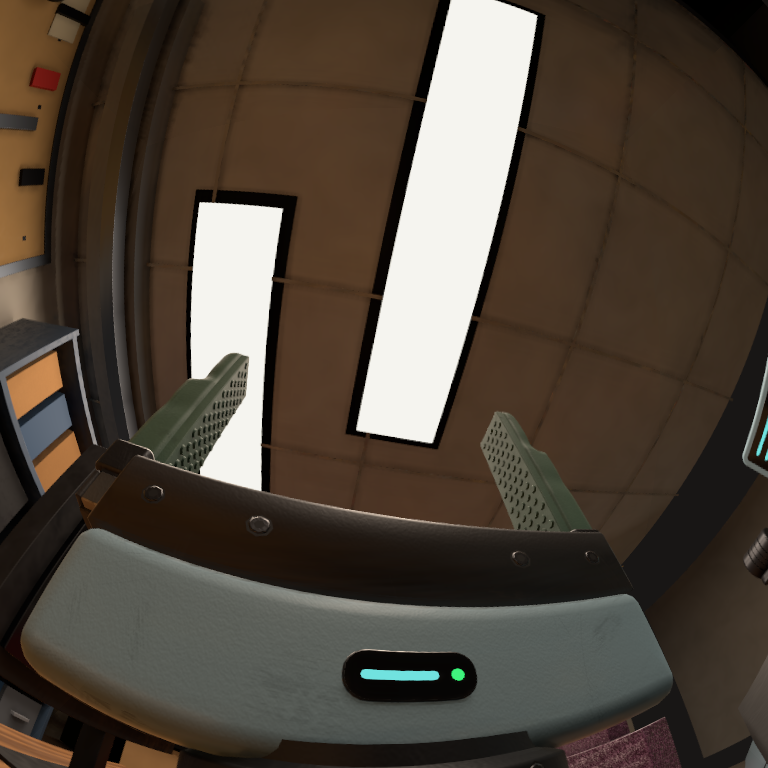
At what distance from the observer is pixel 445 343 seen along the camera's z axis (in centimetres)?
173.5

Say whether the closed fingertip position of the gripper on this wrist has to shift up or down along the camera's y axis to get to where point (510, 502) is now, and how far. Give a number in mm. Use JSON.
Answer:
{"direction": "down", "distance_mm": 36}

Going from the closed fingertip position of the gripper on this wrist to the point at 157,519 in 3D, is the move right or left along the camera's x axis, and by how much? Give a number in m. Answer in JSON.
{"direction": "left", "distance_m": 0.033}

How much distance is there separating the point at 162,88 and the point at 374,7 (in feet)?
3.709

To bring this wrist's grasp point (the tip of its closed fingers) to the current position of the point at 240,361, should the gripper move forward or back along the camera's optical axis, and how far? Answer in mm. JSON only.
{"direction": "back", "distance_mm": 18}

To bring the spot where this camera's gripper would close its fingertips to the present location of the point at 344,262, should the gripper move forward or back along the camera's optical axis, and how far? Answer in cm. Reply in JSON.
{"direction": "forward", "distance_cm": 146.7}

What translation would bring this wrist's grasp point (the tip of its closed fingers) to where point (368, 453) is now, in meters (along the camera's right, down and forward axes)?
(-0.088, 0.410, 1.938)

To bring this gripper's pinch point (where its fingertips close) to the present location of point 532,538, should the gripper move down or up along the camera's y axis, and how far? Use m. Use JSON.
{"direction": "down", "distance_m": 0.025}

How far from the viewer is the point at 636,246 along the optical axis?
4.988 feet

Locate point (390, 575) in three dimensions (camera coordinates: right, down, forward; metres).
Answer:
(0.001, 0.032, 0.052)

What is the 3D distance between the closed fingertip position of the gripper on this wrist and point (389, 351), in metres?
1.613

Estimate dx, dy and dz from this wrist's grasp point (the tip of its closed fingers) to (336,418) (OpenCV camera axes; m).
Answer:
(-0.266, 0.188, 1.835)

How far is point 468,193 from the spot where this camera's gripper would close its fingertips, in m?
1.593

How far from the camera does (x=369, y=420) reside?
1.927 metres

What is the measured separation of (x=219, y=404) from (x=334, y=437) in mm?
1971

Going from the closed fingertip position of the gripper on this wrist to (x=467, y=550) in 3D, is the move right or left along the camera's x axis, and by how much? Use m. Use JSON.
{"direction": "right", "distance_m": 0.021}

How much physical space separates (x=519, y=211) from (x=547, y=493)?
175.2 cm

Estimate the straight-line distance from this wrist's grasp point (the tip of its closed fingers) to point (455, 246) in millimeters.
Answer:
1559

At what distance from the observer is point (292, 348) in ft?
5.932

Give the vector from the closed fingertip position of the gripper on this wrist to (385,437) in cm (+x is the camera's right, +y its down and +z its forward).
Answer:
(1.4, 30.2, 187.6)
